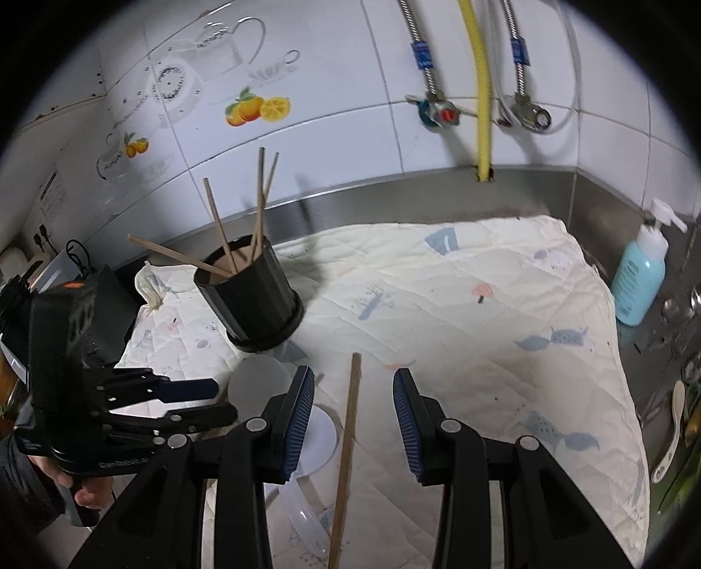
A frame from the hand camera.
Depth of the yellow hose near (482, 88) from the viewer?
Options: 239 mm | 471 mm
239 mm

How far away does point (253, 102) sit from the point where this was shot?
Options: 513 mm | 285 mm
285 mm

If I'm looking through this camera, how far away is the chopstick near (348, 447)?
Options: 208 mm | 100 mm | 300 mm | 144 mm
208 mm

